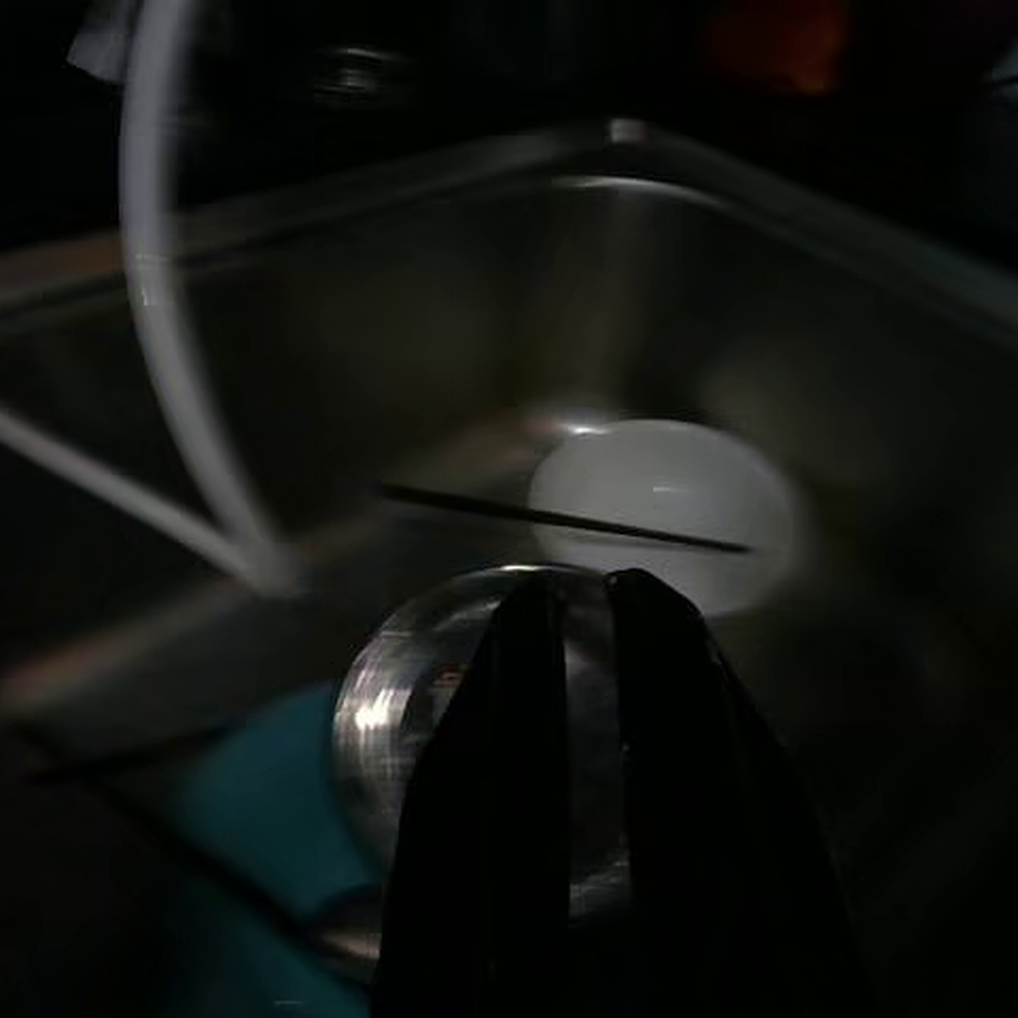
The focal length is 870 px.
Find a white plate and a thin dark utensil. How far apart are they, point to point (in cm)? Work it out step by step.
White plate: pixel (664, 488), depth ≈ 53.1 cm
Thin dark utensil: pixel (552, 518), depth ≈ 50.0 cm
Gap in the image plane ≈ 7.2 cm
Depth gap = 53.1 − 50.0 = 3.1 cm
Total distance = √(gap in the image plane² + depth gap²) = √(7.2² + 3.1²) = 7.8 cm
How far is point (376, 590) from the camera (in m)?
0.479
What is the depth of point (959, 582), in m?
0.449
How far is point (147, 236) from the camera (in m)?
0.255
